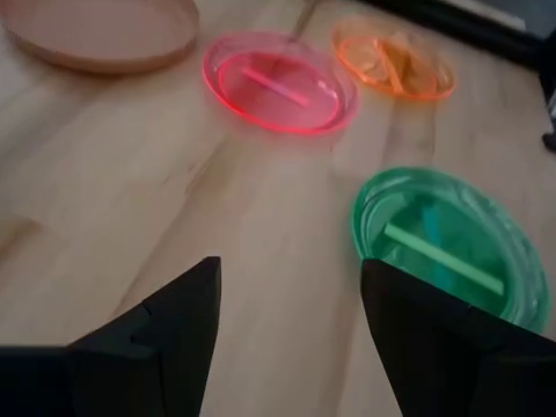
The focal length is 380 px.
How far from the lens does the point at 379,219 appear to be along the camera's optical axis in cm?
29.4

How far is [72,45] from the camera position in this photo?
0.337 metres

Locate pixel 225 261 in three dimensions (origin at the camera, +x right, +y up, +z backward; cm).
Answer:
(-3.5, -3.5, -24.6)

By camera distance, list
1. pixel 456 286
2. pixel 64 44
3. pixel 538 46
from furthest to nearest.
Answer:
1. pixel 538 46
2. pixel 64 44
3. pixel 456 286

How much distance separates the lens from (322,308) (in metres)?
0.243

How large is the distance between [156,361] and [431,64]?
20.90 inches

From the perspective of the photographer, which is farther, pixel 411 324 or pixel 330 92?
pixel 330 92

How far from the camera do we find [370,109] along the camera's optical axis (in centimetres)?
39.6

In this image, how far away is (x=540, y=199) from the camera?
37.5cm

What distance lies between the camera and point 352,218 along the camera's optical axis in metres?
0.282

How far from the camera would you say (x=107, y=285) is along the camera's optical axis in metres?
0.217

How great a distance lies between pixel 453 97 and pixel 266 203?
1.005 ft

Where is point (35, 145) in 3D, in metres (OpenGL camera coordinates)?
(-0.175, 0.046, -0.262)

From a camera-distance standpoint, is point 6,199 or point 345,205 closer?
point 6,199

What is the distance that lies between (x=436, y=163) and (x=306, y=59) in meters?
0.179

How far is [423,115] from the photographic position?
0.416 m

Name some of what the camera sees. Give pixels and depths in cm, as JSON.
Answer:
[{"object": "green plate", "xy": [445, 244], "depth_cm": 29.8}]
